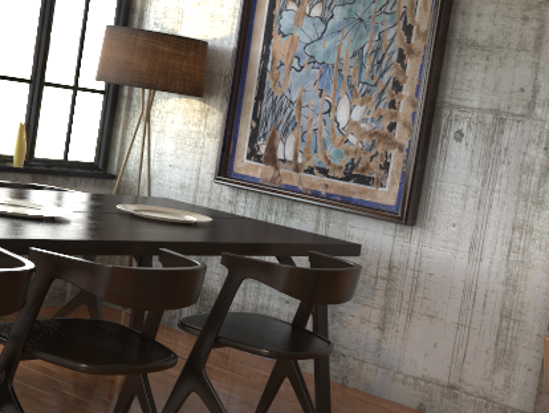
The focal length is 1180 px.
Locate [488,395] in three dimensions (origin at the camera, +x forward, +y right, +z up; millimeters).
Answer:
(6864, 1261, -1108)

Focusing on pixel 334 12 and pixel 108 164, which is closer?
pixel 334 12

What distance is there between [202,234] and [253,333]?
0.59 meters

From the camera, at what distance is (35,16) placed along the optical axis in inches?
326

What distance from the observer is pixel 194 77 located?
8.00 m

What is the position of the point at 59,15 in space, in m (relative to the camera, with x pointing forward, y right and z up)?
(8.43, -1.53, 1.36)

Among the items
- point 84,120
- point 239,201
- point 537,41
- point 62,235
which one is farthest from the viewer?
point 84,120

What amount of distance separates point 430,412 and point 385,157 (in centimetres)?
159

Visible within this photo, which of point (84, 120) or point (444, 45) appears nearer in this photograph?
point (444, 45)

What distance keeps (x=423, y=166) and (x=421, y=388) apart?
1.36 meters

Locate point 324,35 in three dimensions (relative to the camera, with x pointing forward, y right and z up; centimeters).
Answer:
(767, 33, 112)

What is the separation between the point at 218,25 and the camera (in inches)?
330

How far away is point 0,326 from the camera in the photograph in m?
4.99

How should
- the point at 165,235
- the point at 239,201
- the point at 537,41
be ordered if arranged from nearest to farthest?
the point at 165,235 < the point at 537,41 < the point at 239,201

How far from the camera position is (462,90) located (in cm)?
706

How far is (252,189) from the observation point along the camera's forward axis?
7939mm

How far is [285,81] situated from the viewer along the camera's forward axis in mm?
7870

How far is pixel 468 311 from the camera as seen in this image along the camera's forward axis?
6970 mm

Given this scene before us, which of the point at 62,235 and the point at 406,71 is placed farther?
the point at 406,71

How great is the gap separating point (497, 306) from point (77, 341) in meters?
2.84

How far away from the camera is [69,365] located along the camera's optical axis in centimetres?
467

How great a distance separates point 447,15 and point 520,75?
2.01ft

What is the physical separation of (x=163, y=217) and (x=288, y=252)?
2.50 feet
